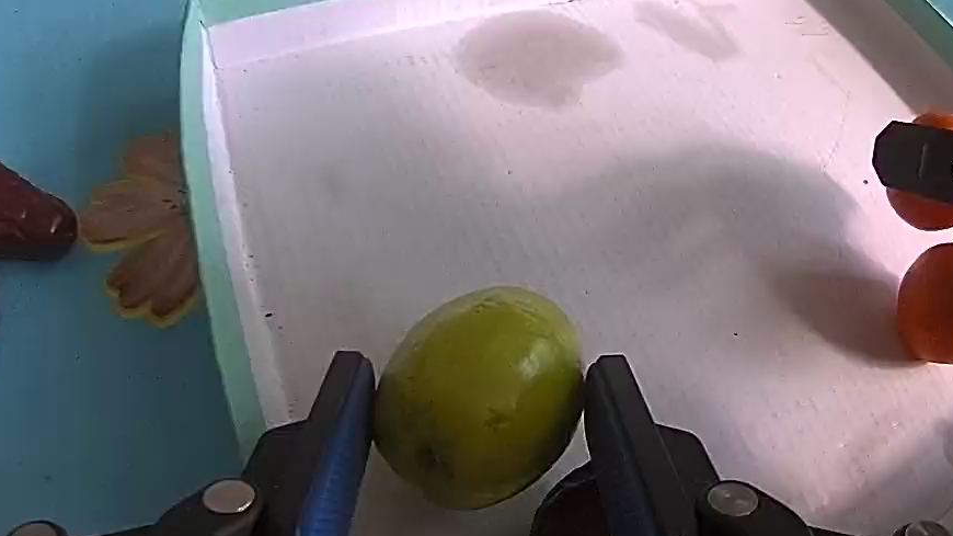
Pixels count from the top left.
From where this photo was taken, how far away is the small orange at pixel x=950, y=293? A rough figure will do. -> about 15 cm
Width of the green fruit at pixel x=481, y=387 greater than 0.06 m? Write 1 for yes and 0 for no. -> 0
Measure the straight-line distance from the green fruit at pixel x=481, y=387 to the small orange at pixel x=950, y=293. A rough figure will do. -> about 14 cm
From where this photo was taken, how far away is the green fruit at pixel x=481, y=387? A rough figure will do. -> about 11 cm
